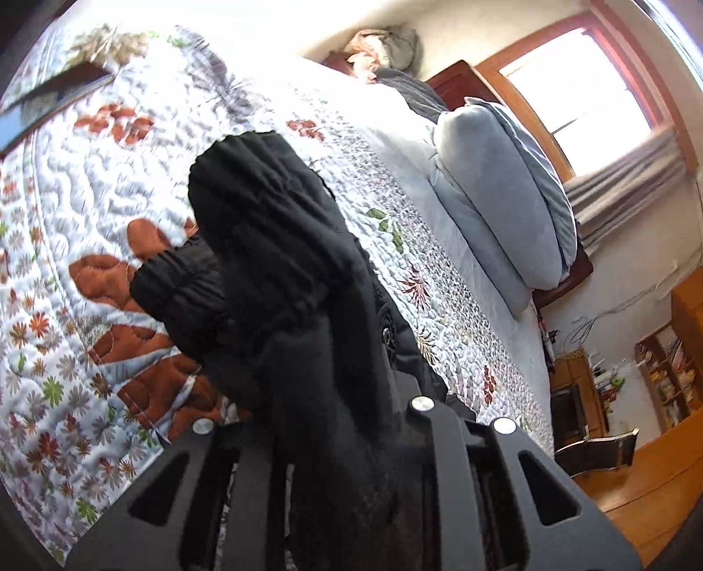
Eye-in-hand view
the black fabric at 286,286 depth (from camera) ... 65 mm
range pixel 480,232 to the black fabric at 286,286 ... 902 mm
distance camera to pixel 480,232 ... 828 mm
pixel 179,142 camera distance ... 189 mm
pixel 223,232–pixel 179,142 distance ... 216 mm
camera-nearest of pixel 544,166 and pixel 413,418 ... Pixel 413,418
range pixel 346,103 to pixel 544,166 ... 716 mm
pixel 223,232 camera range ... 66 mm
